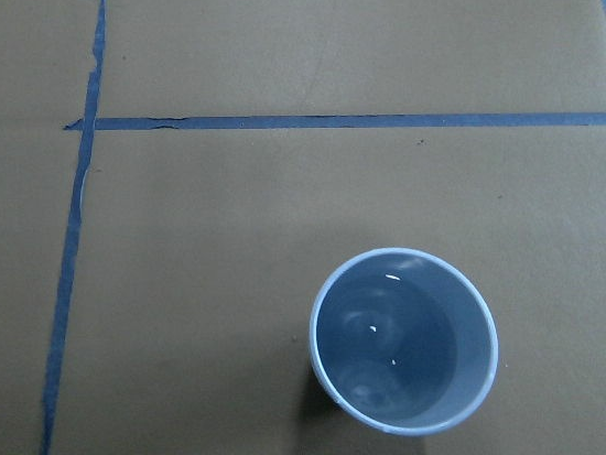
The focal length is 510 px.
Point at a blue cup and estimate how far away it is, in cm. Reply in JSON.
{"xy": [403, 339], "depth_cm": 29.9}
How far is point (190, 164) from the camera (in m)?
0.365
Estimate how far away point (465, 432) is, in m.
0.301
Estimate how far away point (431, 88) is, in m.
0.380
